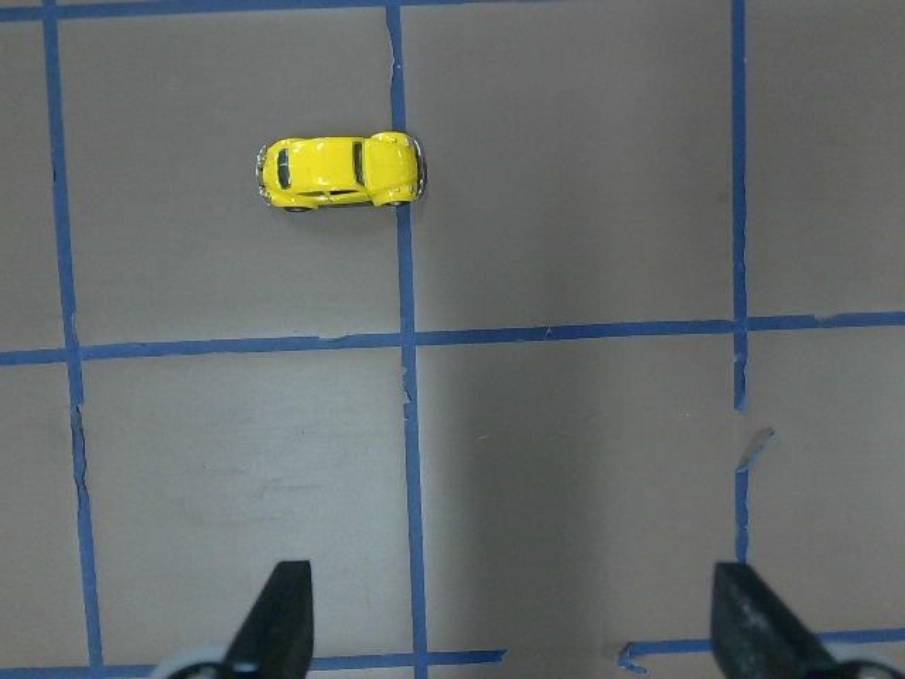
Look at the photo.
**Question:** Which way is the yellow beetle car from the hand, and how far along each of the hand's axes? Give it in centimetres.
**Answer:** 10.0 centimeters to the left, 13.9 centimeters up, 28.7 centimeters forward

